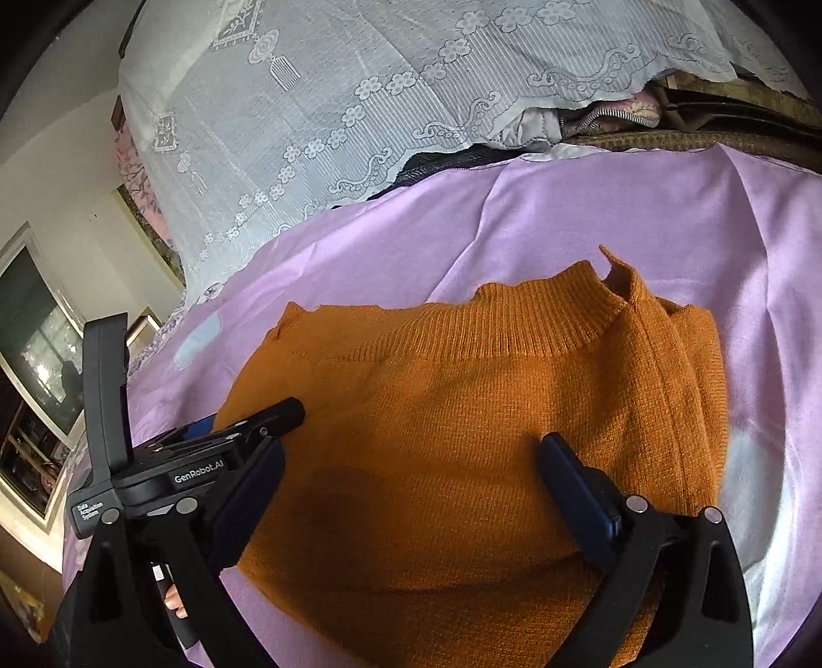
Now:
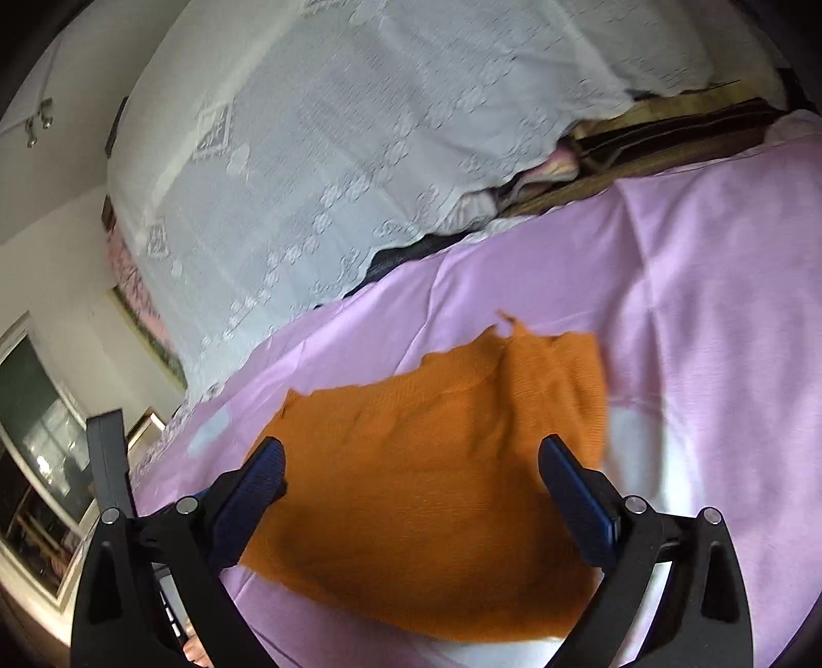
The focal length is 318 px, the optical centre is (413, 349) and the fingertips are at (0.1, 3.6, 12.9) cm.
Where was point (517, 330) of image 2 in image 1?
[636, 289]
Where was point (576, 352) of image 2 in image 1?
[701, 339]
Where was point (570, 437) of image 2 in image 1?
[700, 459]
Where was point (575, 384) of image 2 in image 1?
[702, 385]
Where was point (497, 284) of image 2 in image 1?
[569, 215]
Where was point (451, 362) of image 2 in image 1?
[525, 306]
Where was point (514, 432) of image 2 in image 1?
[635, 440]
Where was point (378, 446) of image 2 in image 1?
[409, 414]
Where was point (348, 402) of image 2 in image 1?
[367, 331]
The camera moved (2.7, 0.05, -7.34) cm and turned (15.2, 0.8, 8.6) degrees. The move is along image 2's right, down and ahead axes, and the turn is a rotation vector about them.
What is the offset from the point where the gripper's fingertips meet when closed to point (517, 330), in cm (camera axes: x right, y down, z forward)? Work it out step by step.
Match in image 1: (636, 289)
Lens distortion: too large to triangulate
Estimated depth: about 18.9 cm
Right of the camera: about 6.4 cm
Down from the camera: about -1.2 cm
Offset = (right, down, depth) - fingertips = (6.4, -1.2, 18.9) - (0.1, 3.6, 12.9) = (6.3, -4.8, 6.0) cm
Would the fingertips close on that exact spot? no
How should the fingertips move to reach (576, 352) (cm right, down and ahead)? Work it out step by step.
Match in image 1: (701, 339)
Lens distortion: too large to triangulate
Estimated depth: about 16.8 cm
Right of the camera: about 9.5 cm
Down from the camera: about 0.2 cm
Offset = (right, down, depth) - fingertips = (9.5, 0.2, 16.8) - (0.1, 3.6, 12.9) = (9.4, -3.4, 3.9) cm
Would the fingertips close on that exact spot? no
